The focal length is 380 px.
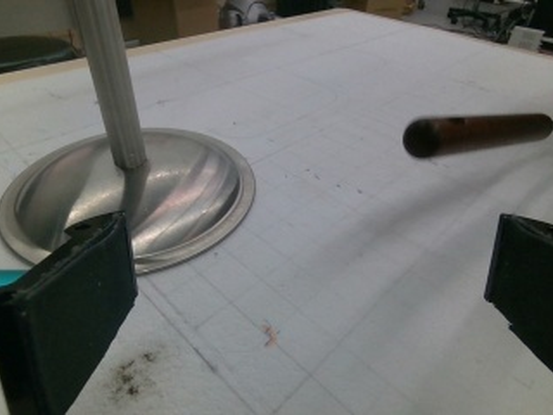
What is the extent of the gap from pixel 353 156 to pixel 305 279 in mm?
135

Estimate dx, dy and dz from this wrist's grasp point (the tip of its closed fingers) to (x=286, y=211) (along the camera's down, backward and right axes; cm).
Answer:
(-0.5, -11.7, -0.3)

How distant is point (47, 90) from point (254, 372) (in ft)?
1.141

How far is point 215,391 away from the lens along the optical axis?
0.140m

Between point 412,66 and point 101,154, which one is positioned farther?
point 412,66

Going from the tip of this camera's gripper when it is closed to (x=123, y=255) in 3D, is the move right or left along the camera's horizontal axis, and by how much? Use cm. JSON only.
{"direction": "left", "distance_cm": 4.5}

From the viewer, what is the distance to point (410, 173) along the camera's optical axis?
276 mm

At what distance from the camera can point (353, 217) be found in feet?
0.756

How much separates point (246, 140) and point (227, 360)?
0.189 m

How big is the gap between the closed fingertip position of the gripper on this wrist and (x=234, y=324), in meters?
0.072

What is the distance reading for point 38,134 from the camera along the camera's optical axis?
289mm

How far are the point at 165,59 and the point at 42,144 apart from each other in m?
0.218

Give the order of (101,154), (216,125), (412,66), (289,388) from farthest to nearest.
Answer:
1. (412,66)
2. (216,125)
3. (101,154)
4. (289,388)

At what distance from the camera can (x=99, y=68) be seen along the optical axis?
0.623 ft

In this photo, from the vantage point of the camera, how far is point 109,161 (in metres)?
0.243

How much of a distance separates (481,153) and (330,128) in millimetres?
125

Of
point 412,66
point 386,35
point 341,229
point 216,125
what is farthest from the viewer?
point 386,35

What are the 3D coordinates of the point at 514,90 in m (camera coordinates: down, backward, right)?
(-0.137, -0.440, 0.279)

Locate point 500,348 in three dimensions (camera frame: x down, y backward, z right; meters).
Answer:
(0.061, -0.163, 0.098)

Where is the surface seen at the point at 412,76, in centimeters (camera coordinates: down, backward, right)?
(-15.8, -45.5, 16.4)

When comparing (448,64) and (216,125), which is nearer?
(216,125)

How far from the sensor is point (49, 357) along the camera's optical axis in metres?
0.061

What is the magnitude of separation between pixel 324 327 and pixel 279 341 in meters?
0.021

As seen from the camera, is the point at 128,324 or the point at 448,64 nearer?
the point at 128,324

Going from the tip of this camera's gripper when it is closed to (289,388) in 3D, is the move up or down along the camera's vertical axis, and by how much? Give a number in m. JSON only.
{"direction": "down", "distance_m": 0.062}

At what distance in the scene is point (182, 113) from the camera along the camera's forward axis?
334 mm

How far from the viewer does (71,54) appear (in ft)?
3.380
